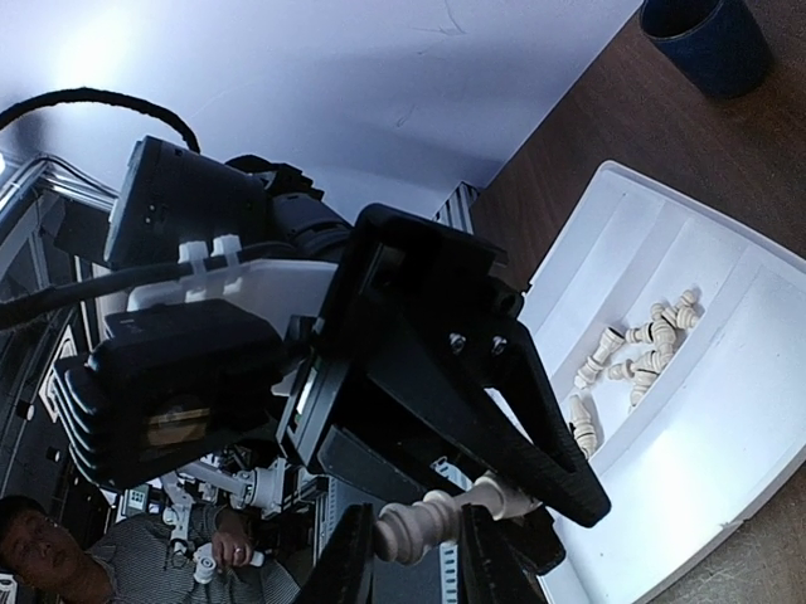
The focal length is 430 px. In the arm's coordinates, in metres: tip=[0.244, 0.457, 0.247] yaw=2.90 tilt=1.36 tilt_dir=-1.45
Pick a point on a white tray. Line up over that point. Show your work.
White tray: pixel (686, 466)
Going straight down, the gripper lands at: (416, 527)
Offset right in the picture ~ -0.025 m, after correcting for the viewing angle (in raw pixels, the point is right of the landing spot)
Offset up in the picture ~ 0.047 m
Picture right, in the arm's axes = (cos(yaw), sin(yaw)) = (cos(2.90), sin(2.90)) = (-0.971, 0.239)
Picture up, in the arm's axes = (-sin(yaw), cos(yaw)) = (-0.239, -0.971)
Move = offset right * picture right + offset up * picture up = -0.025 * (-0.971, 0.239) + 0.047 * (-0.239, -0.971) = (0.013, -0.052) m
Target = tip + move = (0.244, 0.457) + (0.013, -0.052) = (0.257, 0.405) m
Length of the move = sqrt(0.013**2 + (-0.052)**2) = 0.054 m
Lined up before moving (within 0.02 m)? 0.054 >= 0.02, so no
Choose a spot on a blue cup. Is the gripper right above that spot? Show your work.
Blue cup: pixel (712, 38)
Going straight down, the gripper lands at: (416, 527)
Offset right in the picture ~ 0.174 m
Offset up in the picture ~ 0.256 m
Picture right, in the arm's axes = (cos(yaw), sin(yaw)) = (cos(2.90), sin(2.90)) = (-0.971, 0.239)
Picture up, in the arm's axes = (-sin(yaw), cos(yaw)) = (-0.239, -0.971)
Move = offset right * picture right + offset up * picture up = 0.174 * (-0.971, 0.239) + 0.256 * (-0.239, -0.971) = (-0.230, -0.207) m
Target = tip + move = (0.244, 0.457) + (-0.230, -0.207) = (0.014, 0.250) m
Length of the move = sqrt((-0.230)**2 + (-0.207)**2) = 0.309 m
Lined up (within 0.02 m)? 0.309 >= 0.02, so no
